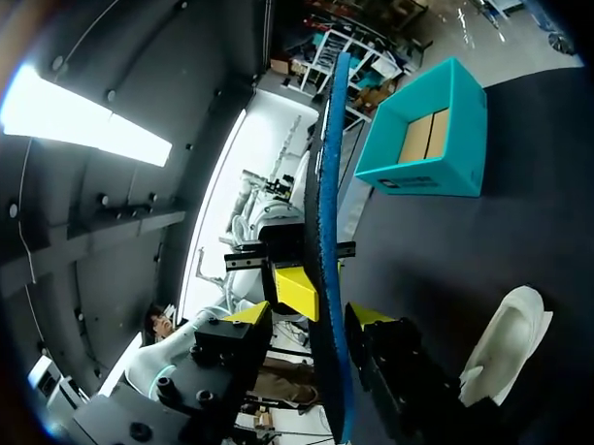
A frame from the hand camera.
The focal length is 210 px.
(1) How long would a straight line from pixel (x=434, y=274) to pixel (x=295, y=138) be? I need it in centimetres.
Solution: Looks like 465.1 centimetres.
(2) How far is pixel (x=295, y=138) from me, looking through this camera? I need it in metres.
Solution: The depth is 4.488 metres.
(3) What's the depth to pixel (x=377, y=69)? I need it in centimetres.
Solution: That's 247.9 centimetres.
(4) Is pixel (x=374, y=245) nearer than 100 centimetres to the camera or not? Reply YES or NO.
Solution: YES
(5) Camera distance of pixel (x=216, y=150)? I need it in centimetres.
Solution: Close to 433.3 centimetres.
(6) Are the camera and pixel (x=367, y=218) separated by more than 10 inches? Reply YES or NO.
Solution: YES
